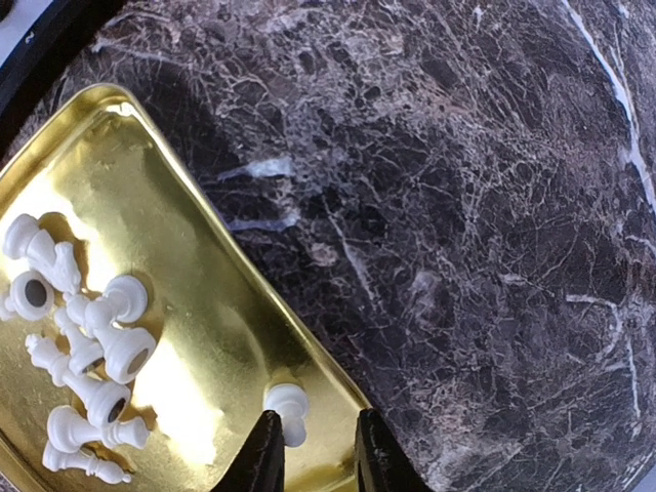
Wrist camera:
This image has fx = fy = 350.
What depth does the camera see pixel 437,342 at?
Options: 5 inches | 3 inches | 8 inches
5 inches

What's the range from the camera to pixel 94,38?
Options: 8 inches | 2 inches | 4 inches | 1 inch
4 inches

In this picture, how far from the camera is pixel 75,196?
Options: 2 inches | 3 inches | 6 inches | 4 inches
4 inches

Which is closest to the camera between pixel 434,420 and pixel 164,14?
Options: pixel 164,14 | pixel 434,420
pixel 164,14

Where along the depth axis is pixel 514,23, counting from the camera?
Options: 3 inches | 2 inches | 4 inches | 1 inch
4 inches

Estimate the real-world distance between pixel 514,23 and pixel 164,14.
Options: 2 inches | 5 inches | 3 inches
5 inches

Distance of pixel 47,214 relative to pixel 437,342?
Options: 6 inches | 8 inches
6 inches

